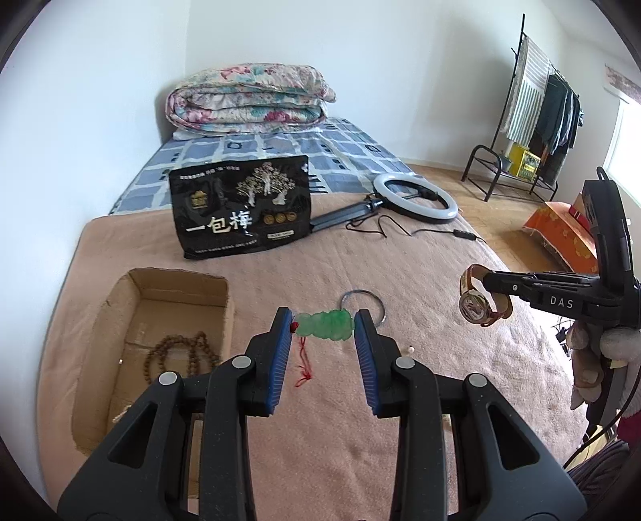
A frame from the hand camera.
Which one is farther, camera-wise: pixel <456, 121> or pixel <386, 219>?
Pixel <456, 121>.
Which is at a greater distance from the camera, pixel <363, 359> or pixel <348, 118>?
Pixel <348, 118>.
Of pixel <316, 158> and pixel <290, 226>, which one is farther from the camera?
Pixel <316, 158>.
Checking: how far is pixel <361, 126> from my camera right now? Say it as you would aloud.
One hundred fifty-five centimetres.
